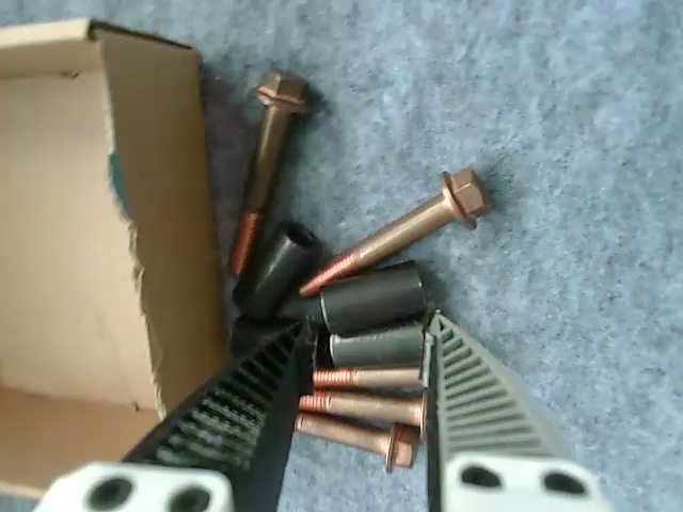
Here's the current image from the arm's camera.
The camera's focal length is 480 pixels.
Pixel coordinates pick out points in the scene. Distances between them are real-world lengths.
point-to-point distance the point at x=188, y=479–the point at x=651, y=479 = 6.7 inches
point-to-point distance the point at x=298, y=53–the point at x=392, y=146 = 1.7 inches
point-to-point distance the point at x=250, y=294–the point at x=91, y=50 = 3.6 inches
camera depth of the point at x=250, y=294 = 6.9 inches
